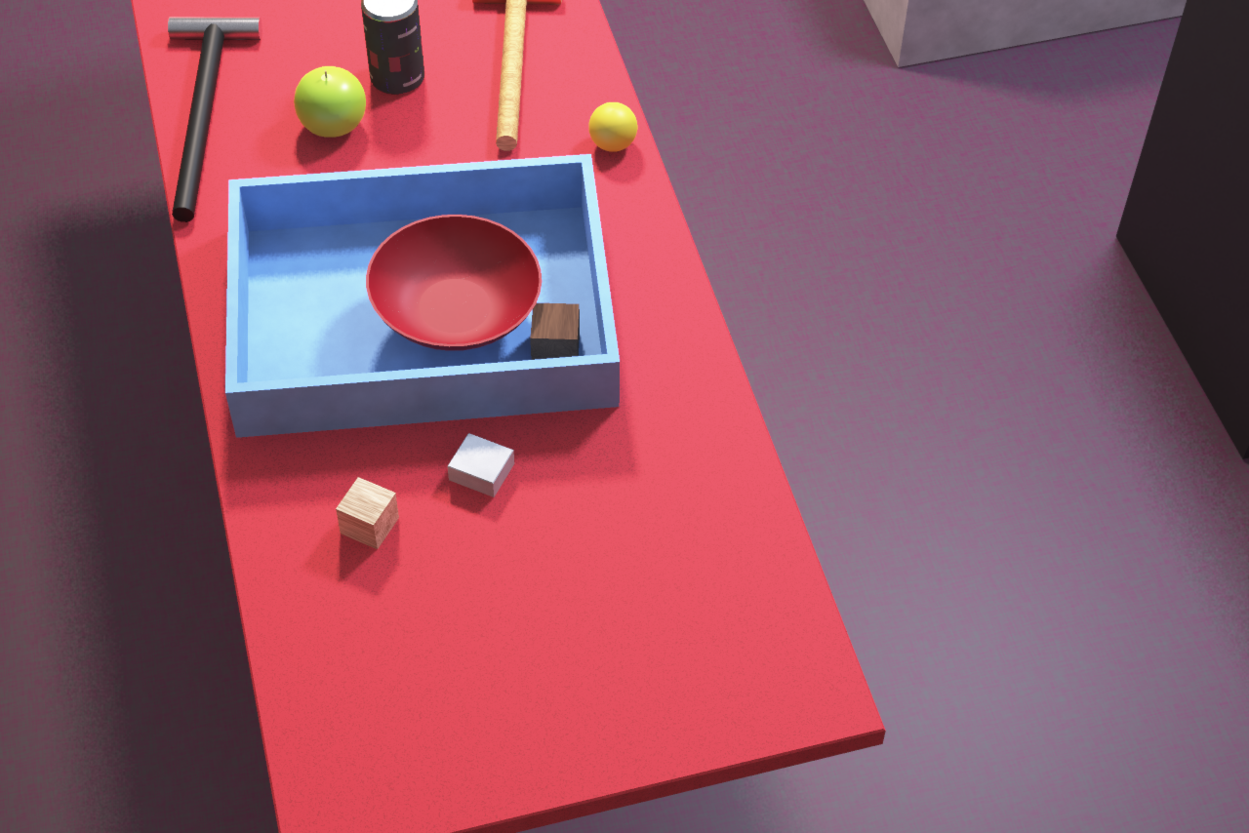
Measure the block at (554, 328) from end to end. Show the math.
Actual size ≈ 5.8 cm
Endpoints: (554, 303), (554, 357)
Size in pixels = 357 − 303 = 54 px
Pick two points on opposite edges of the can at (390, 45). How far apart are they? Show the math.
Actual size ≈ 6.6 cm
Endpoints: (366, 48), (422, 43)
Size in pixels = √((422 − 366)² + (48 − 43)²) = 56 px
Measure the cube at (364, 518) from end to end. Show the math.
Actual size ≈ 5.8 cm
Endpoints: (355, 540), (379, 486)
Size in pixels = √((379 − 355)² + (540 − 486)²) = 59 px
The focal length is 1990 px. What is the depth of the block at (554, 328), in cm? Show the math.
Depth = focal length × actual size ÷ size in pixels = 1990 × 5.8 ÷ 54 = 213.7 cm
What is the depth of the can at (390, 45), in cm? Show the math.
Depth = focal length × actual size ÷ size in pixels = 1990 × 6.6 ÷ 56 = 234.5 cm
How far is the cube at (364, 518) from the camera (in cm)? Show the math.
Depth = focal length × actual size ÷ size in pixels = 1990 × 5.8 ÷ 59 = 195.6 cm
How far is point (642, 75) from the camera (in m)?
3.48
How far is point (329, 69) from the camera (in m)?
2.29
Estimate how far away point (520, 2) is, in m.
2.44
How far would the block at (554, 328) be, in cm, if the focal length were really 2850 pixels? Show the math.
Depth = focal length × actual size ÷ size in pixels = 2850 × 5.8 ÷ 54 = 306.1 cm
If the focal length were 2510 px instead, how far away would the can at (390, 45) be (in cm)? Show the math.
Depth = focal length × actual size ÷ size in pixels = 2510 × 6.6 ÷ 56 = 295.8 cm
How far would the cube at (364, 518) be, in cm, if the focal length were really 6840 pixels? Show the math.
Depth = focal length × actual size ÷ size in pixels = 6840 × 5.8 ÷ 59 = 672.4 cm
